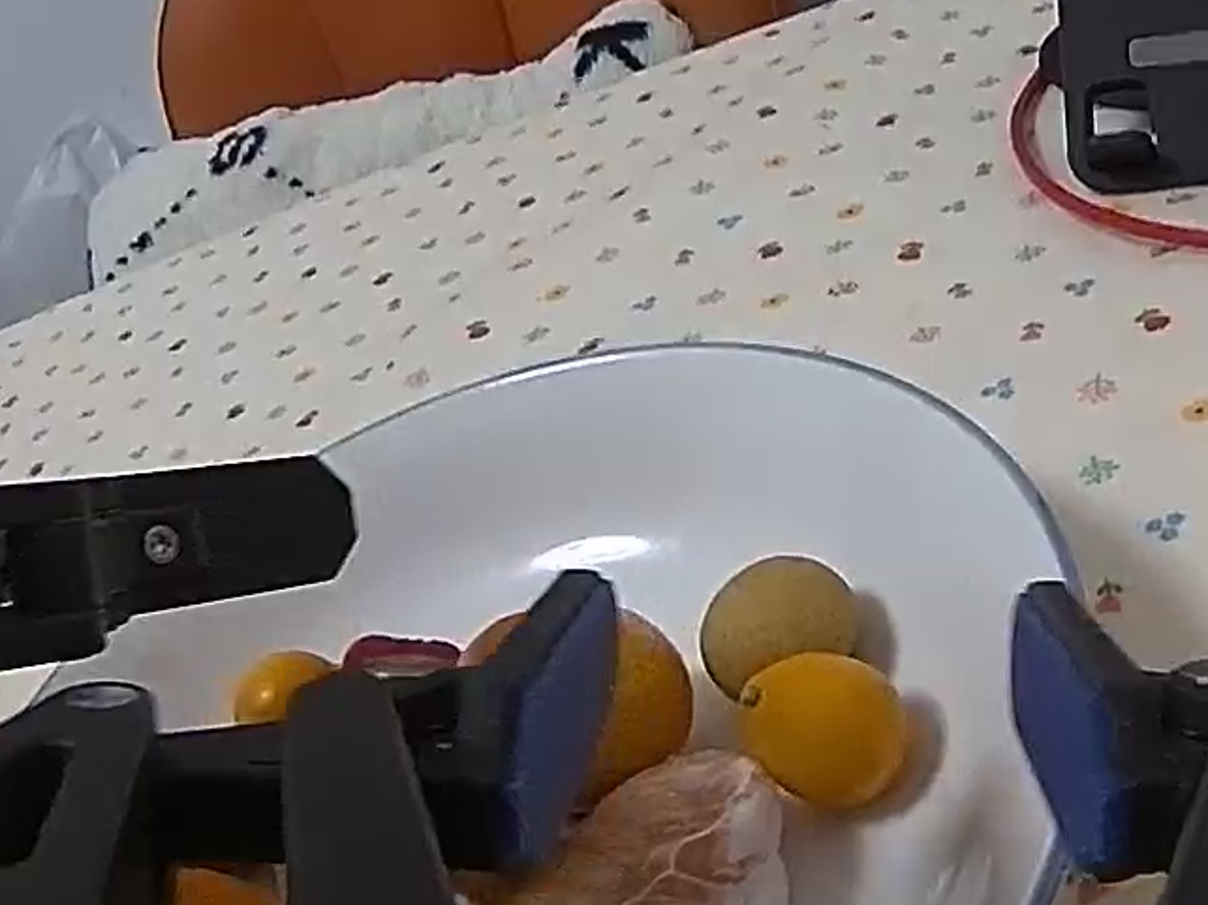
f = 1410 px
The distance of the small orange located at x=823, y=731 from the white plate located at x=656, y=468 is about 9 cm.
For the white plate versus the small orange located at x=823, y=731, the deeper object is the white plate.
